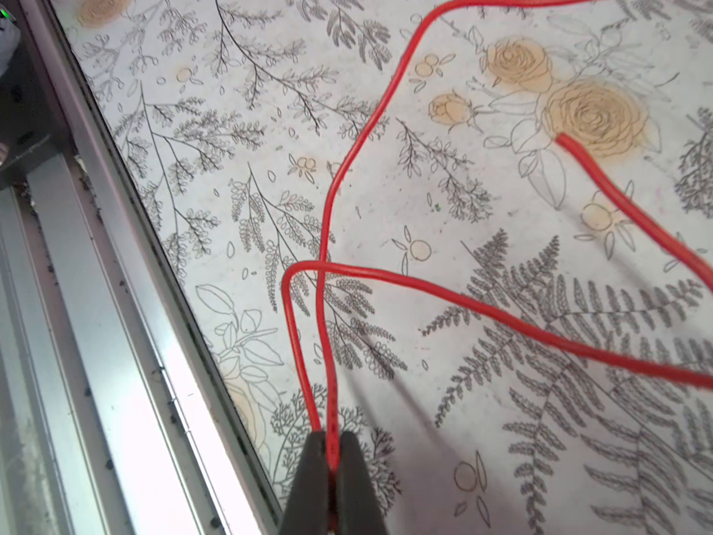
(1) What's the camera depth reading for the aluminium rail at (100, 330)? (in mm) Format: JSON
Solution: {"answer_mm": 160}
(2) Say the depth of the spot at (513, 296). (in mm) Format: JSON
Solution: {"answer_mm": 146}
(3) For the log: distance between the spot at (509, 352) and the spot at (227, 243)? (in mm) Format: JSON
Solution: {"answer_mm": 119}
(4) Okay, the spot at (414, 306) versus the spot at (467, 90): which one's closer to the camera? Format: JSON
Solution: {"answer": "spot at (414, 306)"}
